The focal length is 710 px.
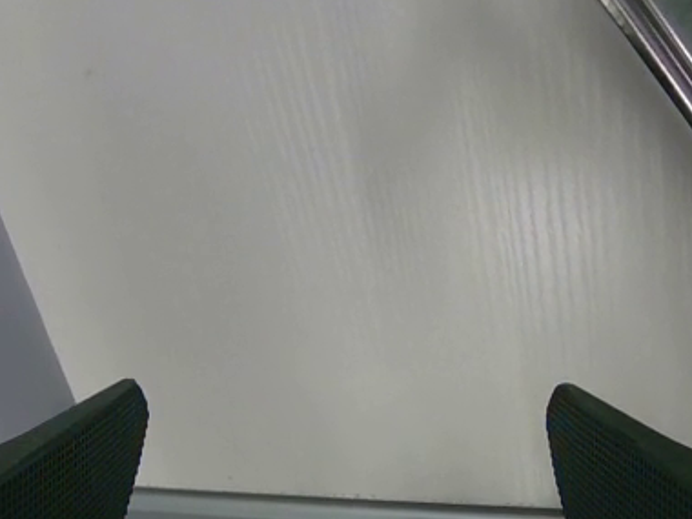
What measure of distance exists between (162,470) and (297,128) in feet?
0.638

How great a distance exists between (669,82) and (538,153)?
59mm

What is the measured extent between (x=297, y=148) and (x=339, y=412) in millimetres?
113

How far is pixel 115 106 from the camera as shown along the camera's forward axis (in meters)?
0.278

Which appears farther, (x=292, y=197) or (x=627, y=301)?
(x=292, y=197)

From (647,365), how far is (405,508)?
12.4cm

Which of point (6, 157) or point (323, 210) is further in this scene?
point (6, 157)

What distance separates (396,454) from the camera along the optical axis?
0.980 ft

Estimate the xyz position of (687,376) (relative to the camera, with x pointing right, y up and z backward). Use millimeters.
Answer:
(119, -40, -243)

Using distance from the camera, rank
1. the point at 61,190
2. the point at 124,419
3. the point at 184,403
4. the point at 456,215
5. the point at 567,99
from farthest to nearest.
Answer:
the point at 184,403, the point at 61,190, the point at 456,215, the point at 567,99, the point at 124,419

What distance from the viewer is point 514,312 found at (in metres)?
0.256

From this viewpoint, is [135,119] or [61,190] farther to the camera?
[61,190]

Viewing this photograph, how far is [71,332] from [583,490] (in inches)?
10.70

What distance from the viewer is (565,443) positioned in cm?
13.4

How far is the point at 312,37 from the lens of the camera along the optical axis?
0.242 meters

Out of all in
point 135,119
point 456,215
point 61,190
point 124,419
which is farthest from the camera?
point 61,190

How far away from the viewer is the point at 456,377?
0.274 m

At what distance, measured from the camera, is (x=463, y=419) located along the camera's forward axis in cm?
28.0

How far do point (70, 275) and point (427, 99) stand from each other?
183 mm

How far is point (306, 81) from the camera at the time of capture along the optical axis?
0.814 feet

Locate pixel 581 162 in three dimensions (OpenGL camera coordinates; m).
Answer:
(0.075, 0.031, -0.228)

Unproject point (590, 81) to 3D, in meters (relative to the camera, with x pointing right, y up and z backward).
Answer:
(0.075, 0.054, -0.218)

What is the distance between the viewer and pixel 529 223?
24.1 centimetres
